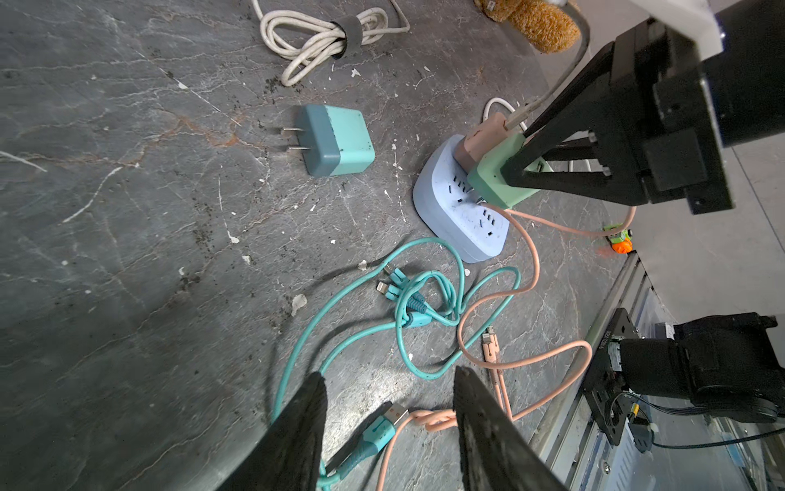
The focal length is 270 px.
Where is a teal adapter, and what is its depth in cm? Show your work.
Position in the image: (333, 137)
Opposite edges: (300, 149), (366, 127)
Size in the image = sqrt((366 - 300)^2 + (149 - 127)^2) = 70 px
Actual size: about 5.1 cm
Depth = focal length * actual size / size in the image = 270 * 5.1 / 70 = 19.7 cm
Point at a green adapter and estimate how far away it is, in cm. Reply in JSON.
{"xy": [486, 179], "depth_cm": 20.4}
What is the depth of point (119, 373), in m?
0.118
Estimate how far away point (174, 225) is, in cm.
14.4
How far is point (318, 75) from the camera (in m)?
0.228
